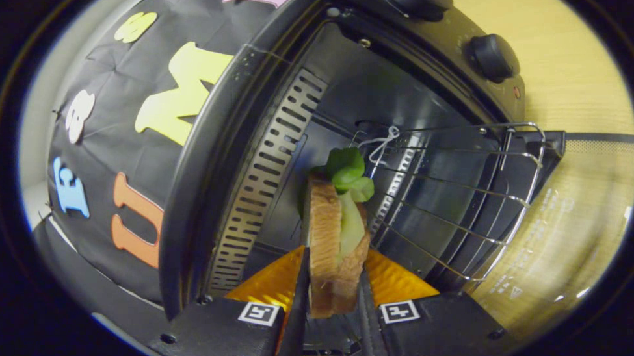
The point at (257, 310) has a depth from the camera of 64 mm.
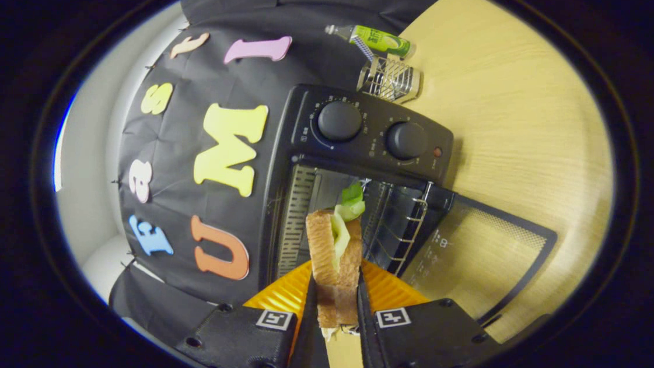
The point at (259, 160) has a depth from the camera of 595 mm.
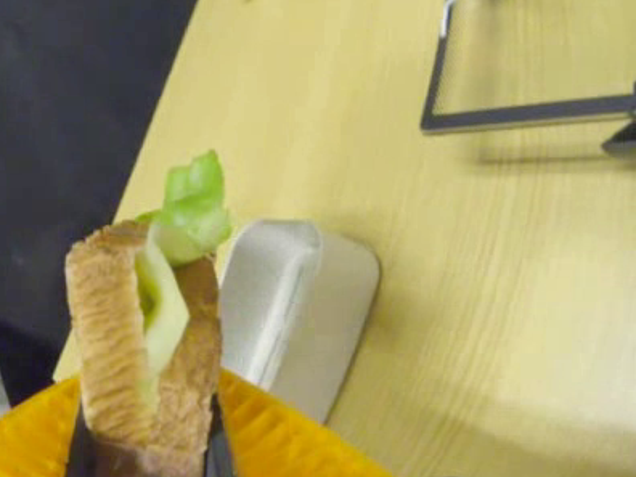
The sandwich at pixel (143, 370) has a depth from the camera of 104 mm.
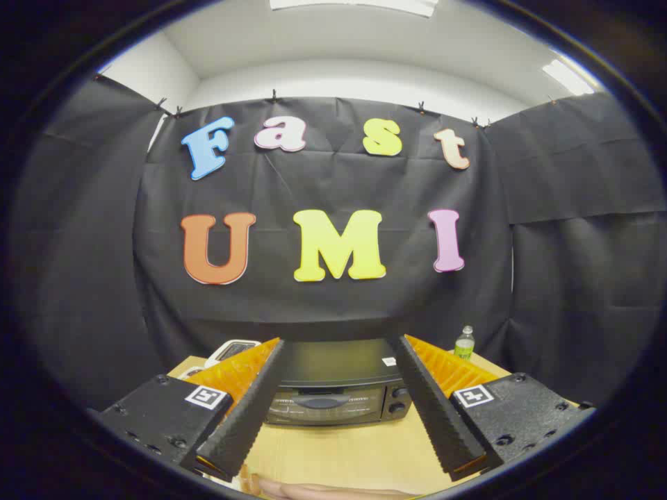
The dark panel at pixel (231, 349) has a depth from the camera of 511 mm.
